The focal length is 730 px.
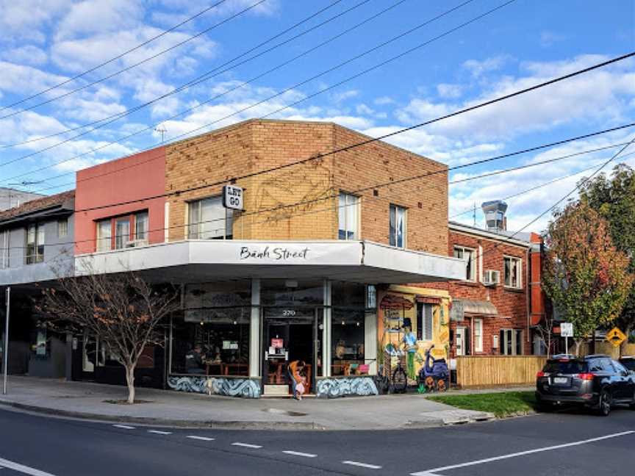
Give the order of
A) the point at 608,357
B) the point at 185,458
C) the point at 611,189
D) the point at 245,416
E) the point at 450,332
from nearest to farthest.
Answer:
the point at 185,458, the point at 245,416, the point at 608,357, the point at 450,332, the point at 611,189

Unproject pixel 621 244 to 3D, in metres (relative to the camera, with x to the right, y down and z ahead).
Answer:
(13.51, 0.31, 32.28)

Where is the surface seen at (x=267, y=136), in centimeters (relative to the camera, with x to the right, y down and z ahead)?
(-149, -302, 2155)

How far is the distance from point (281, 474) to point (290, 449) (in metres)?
2.57

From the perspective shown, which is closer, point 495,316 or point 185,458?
point 185,458

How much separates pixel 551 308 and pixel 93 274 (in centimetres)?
2198

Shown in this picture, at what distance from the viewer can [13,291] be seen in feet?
95.0

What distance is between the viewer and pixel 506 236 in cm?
3297

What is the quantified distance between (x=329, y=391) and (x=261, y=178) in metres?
6.61

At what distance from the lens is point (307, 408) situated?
18.7 m

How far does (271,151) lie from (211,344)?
249 inches

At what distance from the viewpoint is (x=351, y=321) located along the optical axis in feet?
74.8

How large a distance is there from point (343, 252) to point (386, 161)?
5717 mm

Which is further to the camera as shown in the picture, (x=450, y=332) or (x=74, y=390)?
(x=450, y=332)

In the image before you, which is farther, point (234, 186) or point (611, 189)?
point (611, 189)

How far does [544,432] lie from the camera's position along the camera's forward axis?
15570 millimetres

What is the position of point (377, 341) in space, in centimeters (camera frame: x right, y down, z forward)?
(192, 332, 2333)

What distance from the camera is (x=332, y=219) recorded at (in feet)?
70.2

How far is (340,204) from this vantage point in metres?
21.8

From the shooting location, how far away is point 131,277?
68.9ft

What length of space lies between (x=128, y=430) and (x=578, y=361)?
38.9ft

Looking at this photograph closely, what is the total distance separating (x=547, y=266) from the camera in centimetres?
3262

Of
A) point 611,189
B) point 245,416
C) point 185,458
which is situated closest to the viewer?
point 185,458
